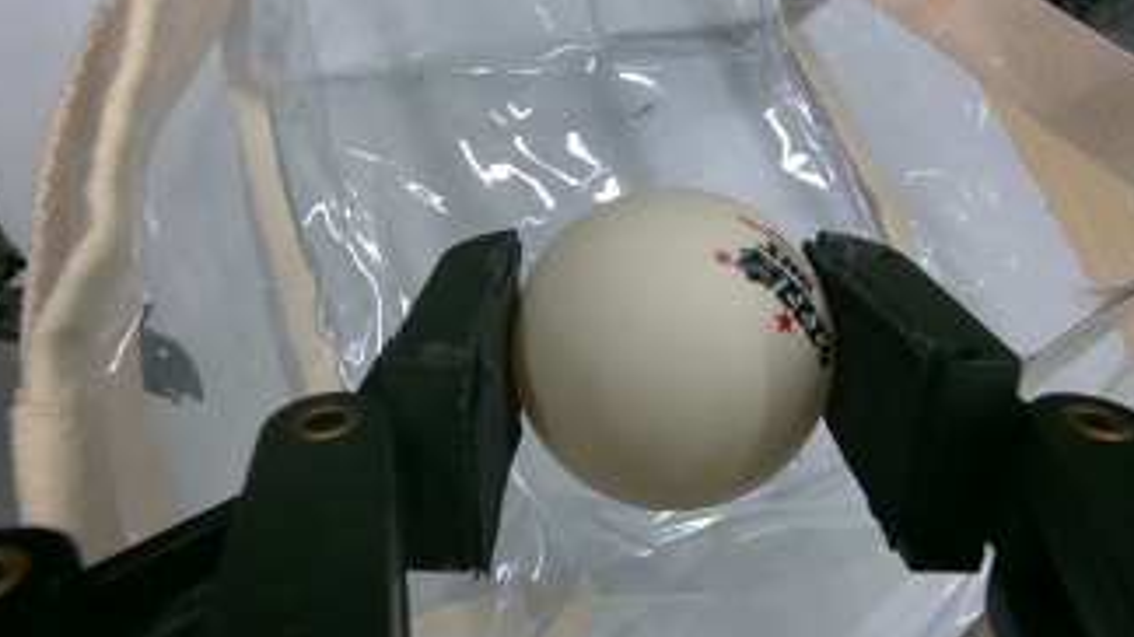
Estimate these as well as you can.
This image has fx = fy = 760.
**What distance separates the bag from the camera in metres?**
The depth is 0.362 m.

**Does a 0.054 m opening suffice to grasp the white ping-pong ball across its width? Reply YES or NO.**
YES

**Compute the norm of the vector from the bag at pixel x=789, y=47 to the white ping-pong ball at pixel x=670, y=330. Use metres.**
I get 0.311 m.

